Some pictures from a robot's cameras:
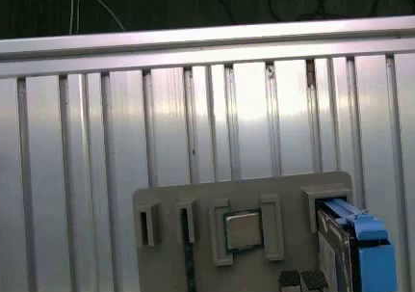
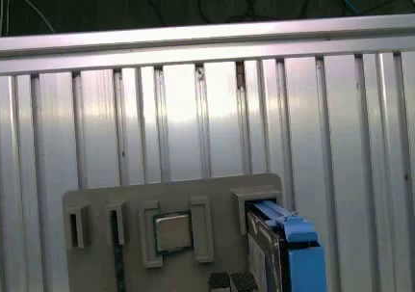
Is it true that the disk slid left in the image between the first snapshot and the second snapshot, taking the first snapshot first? yes
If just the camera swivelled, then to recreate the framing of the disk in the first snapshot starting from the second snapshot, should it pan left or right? left
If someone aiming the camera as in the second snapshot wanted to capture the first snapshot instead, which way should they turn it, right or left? left
